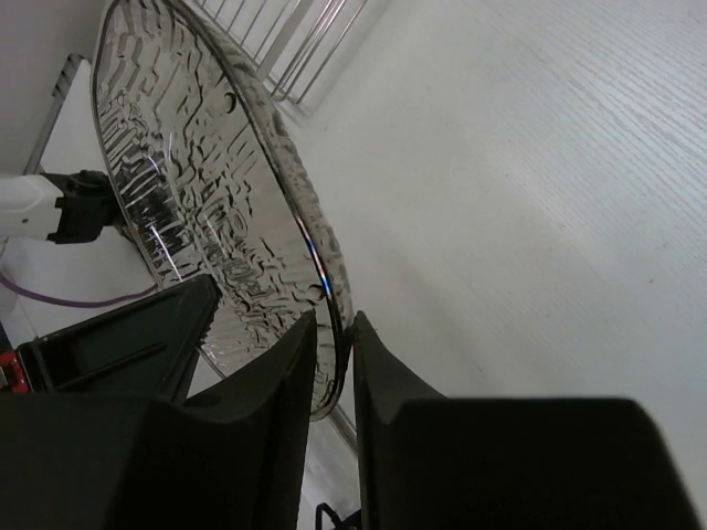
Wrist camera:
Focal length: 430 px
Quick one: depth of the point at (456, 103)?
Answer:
40.5 cm
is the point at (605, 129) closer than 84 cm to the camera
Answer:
Yes
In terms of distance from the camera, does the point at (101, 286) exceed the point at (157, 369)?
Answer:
Yes
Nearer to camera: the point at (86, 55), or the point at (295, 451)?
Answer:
The point at (295, 451)
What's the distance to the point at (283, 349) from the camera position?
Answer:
10.6 cm
